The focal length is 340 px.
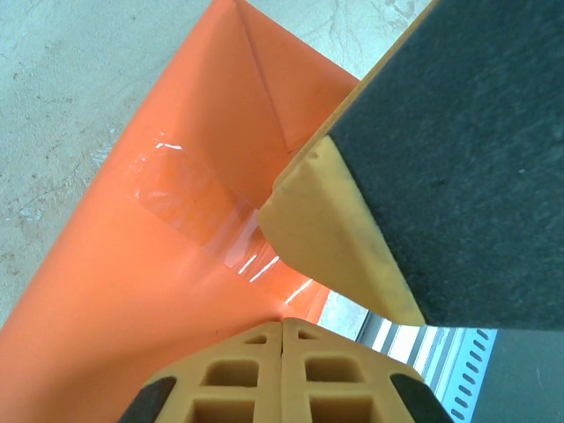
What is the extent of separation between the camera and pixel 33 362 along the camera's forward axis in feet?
0.24

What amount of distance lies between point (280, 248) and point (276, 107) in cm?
4.3

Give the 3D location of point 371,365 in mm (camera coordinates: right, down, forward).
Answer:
(18, 30, 67)

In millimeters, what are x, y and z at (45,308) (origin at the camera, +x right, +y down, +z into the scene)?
(-51, 22, 75)

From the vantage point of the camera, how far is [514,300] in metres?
0.05

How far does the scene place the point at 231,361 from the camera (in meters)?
0.07

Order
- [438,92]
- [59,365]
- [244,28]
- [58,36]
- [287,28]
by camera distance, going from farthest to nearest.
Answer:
1. [287,28]
2. [58,36]
3. [244,28]
4. [59,365]
5. [438,92]

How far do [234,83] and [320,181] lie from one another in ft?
0.18

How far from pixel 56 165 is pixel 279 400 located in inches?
8.42

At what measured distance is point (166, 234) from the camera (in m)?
0.09

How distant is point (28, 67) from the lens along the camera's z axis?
0.693 feet

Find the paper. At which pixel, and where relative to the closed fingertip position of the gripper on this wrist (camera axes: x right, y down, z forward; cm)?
(132, 292), offset (-3.5, -1.5, -1.3)

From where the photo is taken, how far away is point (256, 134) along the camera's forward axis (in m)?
0.10

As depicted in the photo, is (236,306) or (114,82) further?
(114,82)

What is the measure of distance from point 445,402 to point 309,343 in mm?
299

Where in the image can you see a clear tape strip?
(198, 216)

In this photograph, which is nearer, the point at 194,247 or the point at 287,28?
the point at 194,247

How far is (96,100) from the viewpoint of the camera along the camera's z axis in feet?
0.73

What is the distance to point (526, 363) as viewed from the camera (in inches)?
13.66
